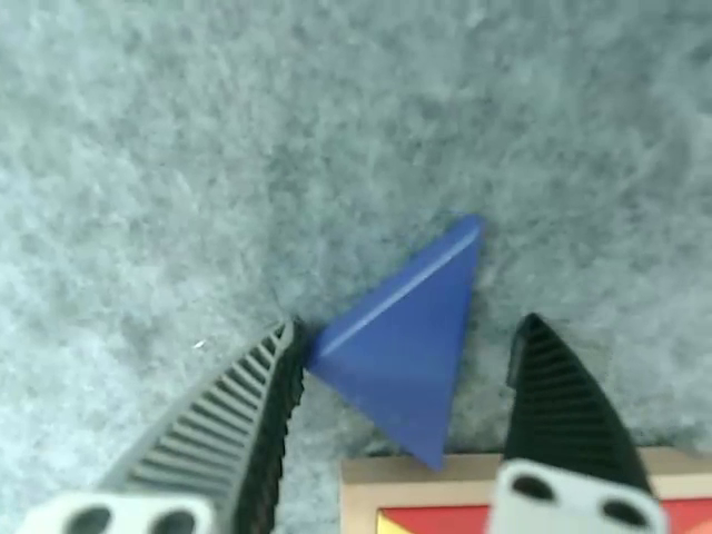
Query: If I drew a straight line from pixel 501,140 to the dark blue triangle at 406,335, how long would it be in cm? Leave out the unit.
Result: 4.3
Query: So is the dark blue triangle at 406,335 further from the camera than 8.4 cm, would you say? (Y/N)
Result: Y
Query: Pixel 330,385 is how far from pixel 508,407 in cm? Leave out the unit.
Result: 4.6
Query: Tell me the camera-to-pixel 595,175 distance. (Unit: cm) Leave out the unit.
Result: 9.7
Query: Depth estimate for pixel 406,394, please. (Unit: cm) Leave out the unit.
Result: 11.2
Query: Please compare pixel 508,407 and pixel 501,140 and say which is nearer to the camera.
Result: pixel 501,140
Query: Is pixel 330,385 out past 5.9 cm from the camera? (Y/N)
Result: Y
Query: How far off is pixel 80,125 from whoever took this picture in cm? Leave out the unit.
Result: 9.1
